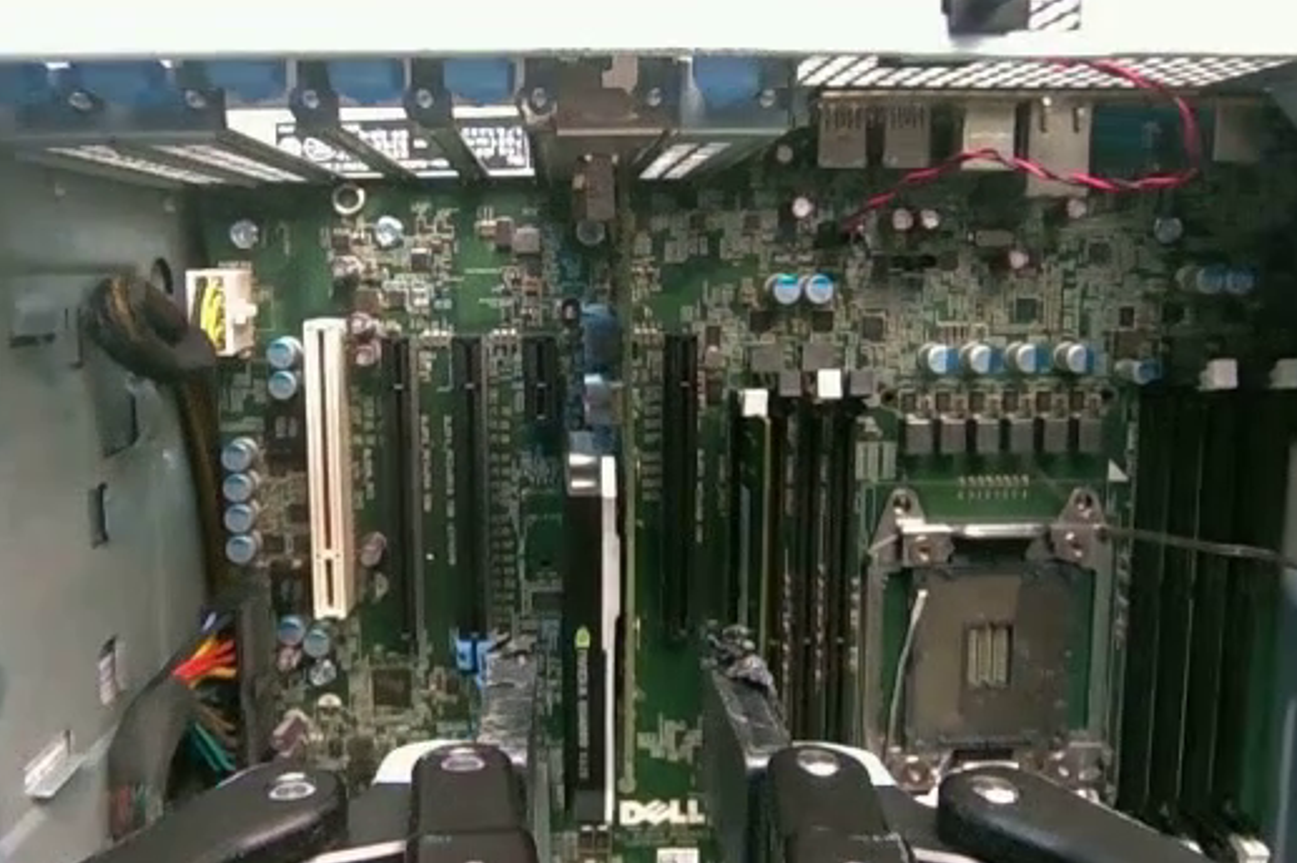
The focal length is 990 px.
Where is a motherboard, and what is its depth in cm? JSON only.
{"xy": [773, 337], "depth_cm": 29.1}
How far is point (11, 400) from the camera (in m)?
0.196
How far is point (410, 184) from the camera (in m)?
0.284
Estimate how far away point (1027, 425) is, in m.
0.288
